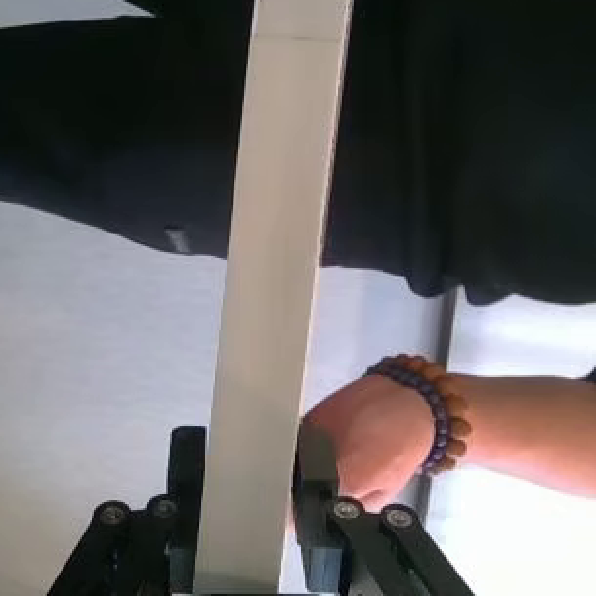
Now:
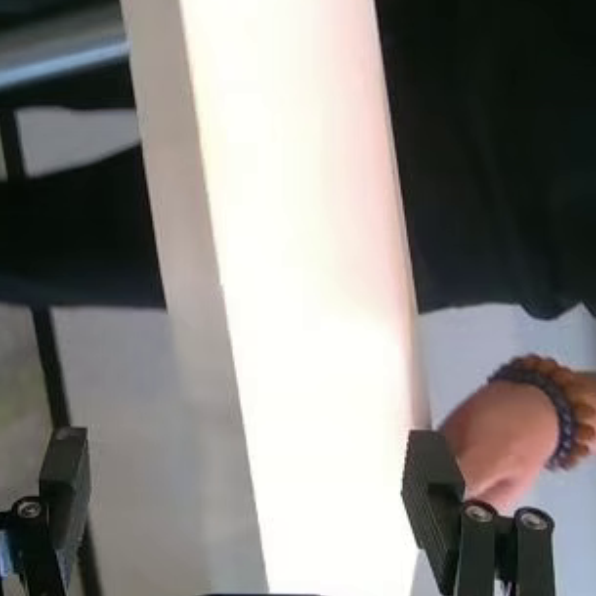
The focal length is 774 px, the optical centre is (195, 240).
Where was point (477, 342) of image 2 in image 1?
[323, 311]
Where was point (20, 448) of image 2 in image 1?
out of view
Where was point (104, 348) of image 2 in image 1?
out of view
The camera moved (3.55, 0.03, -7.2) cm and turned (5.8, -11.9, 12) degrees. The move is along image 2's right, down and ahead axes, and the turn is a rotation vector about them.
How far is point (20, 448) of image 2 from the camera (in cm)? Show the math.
Match in image 1: out of view, so can't triangulate
Depth by eye ≈ 140.5 cm
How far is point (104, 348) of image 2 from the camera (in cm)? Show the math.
Match in image 1: out of view, so can't triangulate
Depth by eye ≈ 145.9 cm
